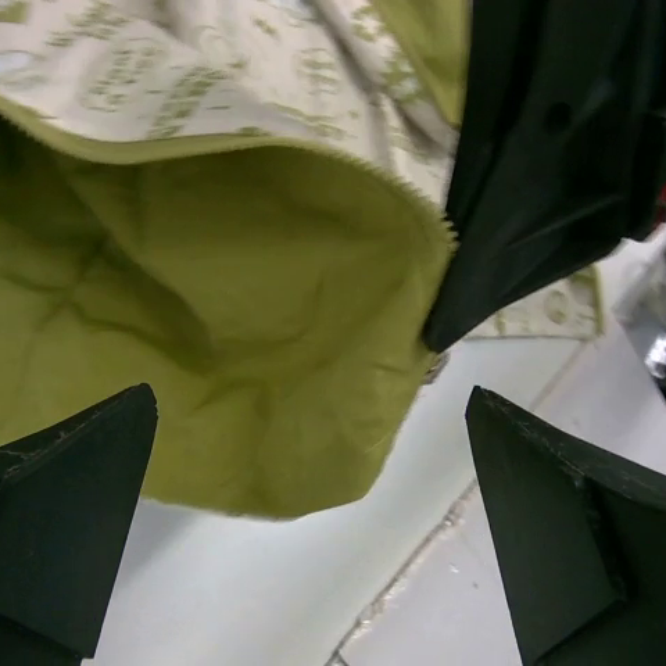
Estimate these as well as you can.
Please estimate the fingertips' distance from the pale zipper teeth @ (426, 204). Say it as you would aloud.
seven centimetres
